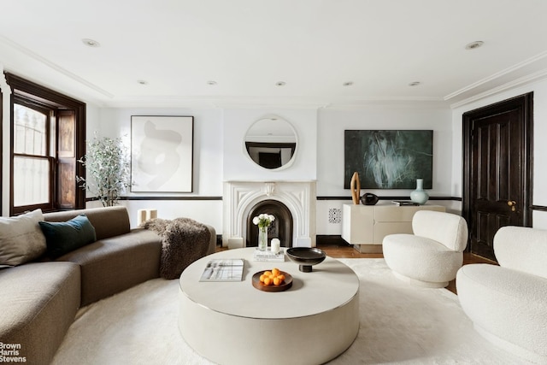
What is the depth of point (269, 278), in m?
1.90
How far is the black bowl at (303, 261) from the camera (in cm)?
224.6
